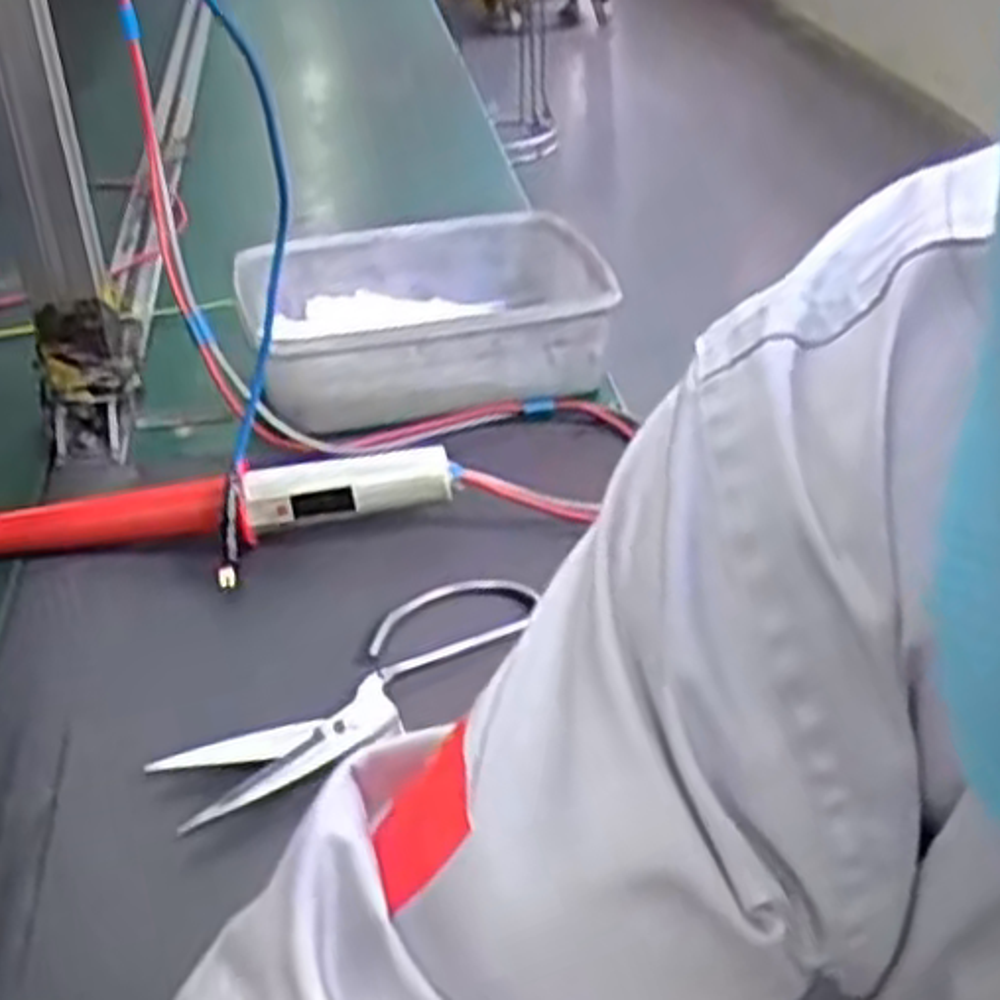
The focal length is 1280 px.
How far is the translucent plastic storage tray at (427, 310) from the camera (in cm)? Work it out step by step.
Edges: (247, 339), (619, 282)
True size ≈ 23.4 cm
Size in pixels = √((619 - 247)² + (339 - 282)²) = 376 px
Distance = focal length × true size / size in pixels = 1280 × 23.4 / 376 = 79.7 cm
